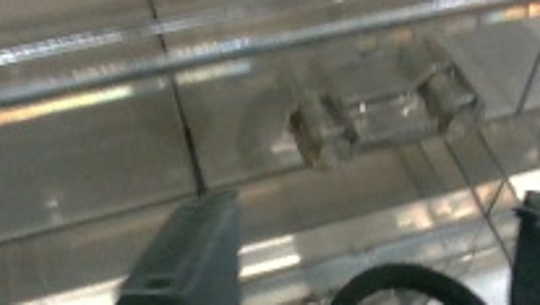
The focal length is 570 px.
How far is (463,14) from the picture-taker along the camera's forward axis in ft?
0.324

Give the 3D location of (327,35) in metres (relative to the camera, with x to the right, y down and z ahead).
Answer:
(0.010, -0.019, 0.094)

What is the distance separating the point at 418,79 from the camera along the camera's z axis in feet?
0.351

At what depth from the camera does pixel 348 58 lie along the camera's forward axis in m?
0.099

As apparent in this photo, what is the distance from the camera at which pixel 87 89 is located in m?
0.089

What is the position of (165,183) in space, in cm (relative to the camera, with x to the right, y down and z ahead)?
(-1.9, 0.6, 10.9)

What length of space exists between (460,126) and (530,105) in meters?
0.030

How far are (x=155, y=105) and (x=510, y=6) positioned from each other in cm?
6.4

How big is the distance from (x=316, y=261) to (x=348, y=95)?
57mm

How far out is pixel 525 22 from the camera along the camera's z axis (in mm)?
105

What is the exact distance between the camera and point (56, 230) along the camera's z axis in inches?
4.39

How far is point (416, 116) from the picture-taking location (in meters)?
0.106

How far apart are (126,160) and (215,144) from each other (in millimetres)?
16

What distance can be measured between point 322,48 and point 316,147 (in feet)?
0.056

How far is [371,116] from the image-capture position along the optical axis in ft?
0.340

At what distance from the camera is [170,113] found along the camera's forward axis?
0.098 m

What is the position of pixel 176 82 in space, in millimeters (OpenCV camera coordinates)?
(-15, -11, 93)
